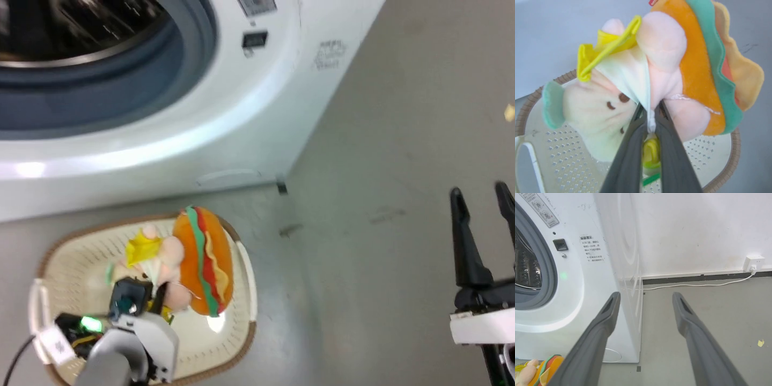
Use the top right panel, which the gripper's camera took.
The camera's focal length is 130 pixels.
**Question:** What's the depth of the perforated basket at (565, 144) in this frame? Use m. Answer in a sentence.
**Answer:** Looking through the camera, the perforated basket at (565, 144) is about 0.258 meters away.

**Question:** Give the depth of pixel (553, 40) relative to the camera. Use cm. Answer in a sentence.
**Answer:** In camera coordinates, pixel (553, 40) has a depth of 21.5 centimeters.

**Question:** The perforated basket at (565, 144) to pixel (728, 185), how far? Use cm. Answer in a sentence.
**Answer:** Measured point to point, the perforated basket at (565, 144) and pixel (728, 185) are 38.5 centimeters apart.

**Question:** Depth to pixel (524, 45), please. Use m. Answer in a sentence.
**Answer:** Seen from the camera, pixel (524, 45) lies at a depth of 0.204 meters.

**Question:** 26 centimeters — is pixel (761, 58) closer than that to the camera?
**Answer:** No

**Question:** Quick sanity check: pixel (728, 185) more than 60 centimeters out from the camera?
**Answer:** No

